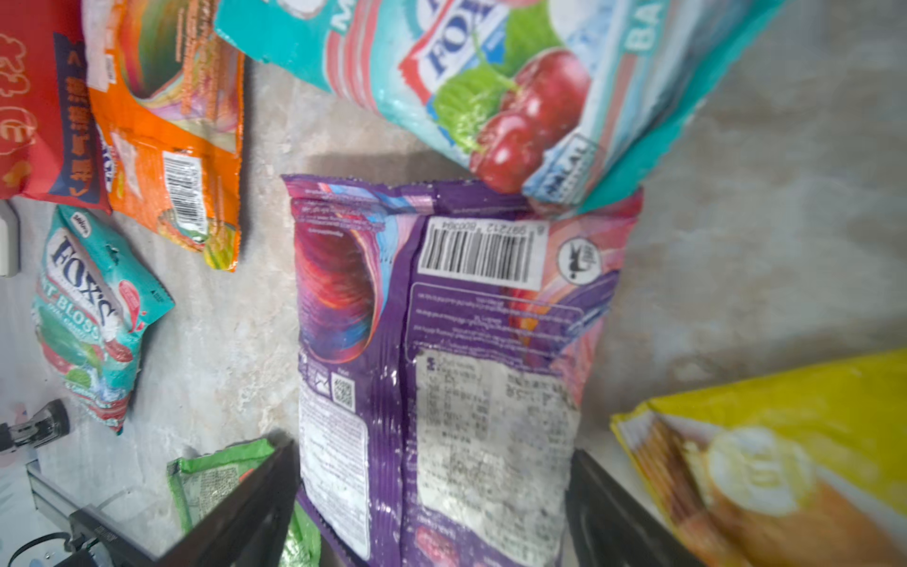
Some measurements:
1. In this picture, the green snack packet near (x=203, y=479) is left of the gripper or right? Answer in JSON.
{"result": "left"}
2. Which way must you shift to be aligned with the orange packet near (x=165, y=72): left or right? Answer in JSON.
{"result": "left"}
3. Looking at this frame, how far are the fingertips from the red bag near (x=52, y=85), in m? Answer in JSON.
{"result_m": 0.289}
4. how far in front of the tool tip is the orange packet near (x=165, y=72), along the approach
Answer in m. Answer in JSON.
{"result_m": 0.104}
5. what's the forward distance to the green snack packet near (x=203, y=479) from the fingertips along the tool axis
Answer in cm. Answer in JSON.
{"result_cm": 8.1}
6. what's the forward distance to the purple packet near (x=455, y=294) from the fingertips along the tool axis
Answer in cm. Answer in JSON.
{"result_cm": 1.3}
